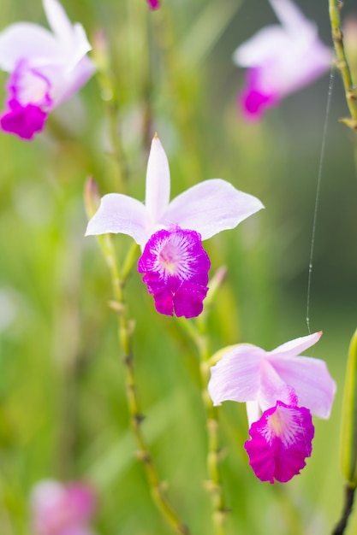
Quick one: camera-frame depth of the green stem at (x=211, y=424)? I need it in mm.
450
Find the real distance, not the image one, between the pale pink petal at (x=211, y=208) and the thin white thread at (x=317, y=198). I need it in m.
0.062
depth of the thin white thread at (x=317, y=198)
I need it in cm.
47.0
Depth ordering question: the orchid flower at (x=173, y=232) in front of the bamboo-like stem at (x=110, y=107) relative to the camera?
Yes
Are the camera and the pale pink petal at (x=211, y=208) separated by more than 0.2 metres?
Yes
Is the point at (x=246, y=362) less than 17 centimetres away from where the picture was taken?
No
